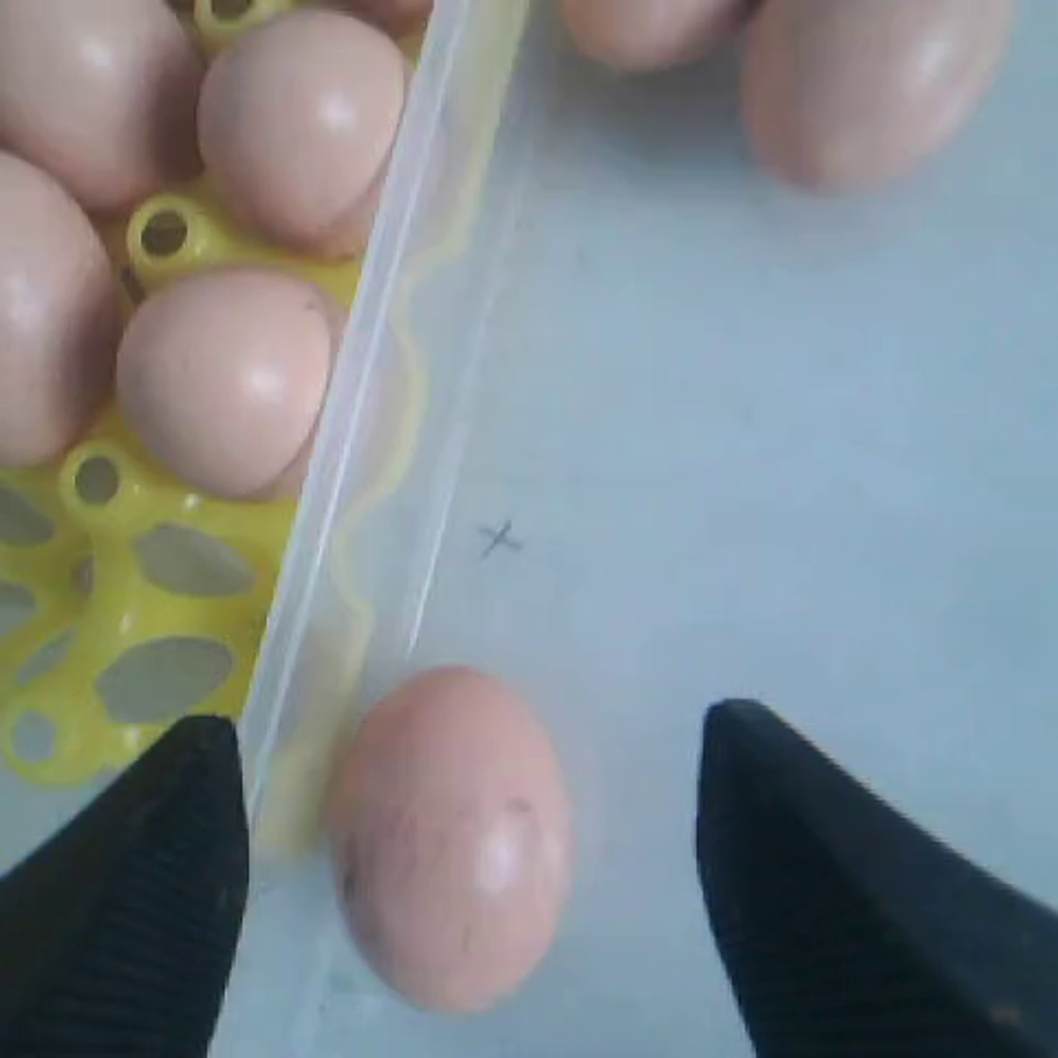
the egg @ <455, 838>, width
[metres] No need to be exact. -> Close to 0.04 m.
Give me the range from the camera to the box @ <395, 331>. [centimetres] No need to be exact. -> Estimated at 19 cm.
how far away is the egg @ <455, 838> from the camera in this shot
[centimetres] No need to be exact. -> Estimated at 18 cm.
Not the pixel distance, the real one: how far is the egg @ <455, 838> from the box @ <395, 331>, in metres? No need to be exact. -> Estimated: 0.09 m.
